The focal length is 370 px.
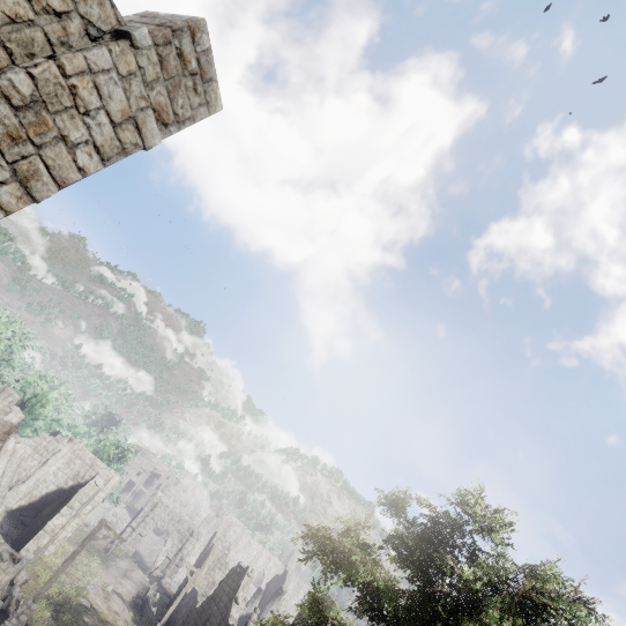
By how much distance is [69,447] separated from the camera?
3391 centimetres

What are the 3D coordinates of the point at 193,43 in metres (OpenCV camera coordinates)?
(-1.75, -4.01, 5.34)

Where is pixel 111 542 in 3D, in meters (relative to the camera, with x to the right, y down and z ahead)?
(-23.08, 26.20, 45.04)

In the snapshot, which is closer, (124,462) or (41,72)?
(41,72)

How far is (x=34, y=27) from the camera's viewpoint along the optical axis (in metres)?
4.09

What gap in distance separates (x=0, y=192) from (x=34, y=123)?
883 millimetres

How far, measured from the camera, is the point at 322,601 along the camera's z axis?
11377 millimetres

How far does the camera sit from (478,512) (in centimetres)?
1326

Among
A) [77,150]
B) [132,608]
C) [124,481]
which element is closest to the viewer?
[77,150]

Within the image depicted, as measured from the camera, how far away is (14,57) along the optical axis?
4.08m

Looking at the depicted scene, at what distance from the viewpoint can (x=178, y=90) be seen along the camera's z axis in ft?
18.0

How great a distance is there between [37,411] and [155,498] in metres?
17.9

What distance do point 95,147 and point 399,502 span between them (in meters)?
16.7

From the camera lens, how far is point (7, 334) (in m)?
44.2

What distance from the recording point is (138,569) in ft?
135

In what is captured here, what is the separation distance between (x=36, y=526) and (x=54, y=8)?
101 feet

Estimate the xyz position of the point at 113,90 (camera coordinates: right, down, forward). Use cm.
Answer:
(-258, -292, 478)

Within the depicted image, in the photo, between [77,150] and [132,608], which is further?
[132,608]

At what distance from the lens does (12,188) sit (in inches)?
173

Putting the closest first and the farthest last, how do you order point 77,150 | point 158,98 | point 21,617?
point 77,150
point 158,98
point 21,617

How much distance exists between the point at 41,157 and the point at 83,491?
83.3 feet

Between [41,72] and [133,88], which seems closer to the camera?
[41,72]

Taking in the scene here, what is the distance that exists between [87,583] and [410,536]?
1023 inches
